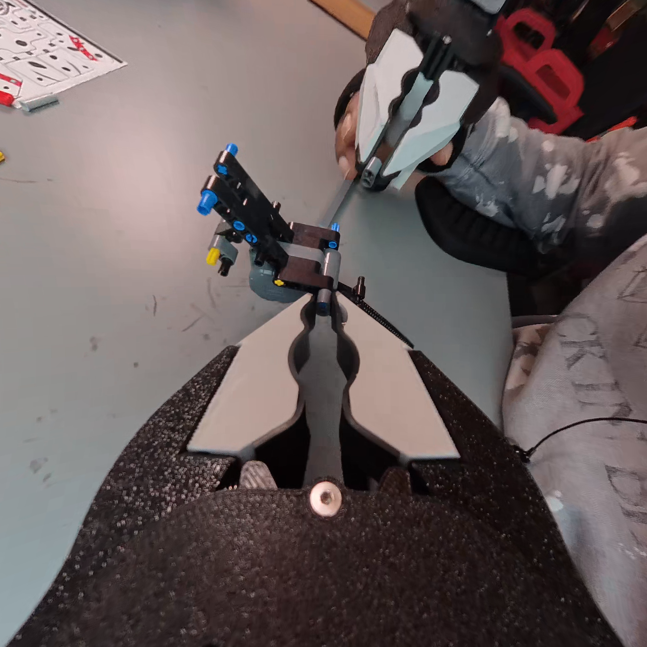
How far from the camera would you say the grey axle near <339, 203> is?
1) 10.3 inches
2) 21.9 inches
1
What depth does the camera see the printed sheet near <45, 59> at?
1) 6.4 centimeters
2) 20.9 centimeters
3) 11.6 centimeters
2
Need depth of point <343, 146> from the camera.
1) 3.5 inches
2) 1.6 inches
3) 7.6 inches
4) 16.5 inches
3
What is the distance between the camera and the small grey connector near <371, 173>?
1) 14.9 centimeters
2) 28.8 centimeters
1
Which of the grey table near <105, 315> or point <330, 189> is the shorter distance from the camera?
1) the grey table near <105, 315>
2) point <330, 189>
1
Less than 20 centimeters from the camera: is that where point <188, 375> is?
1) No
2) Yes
2
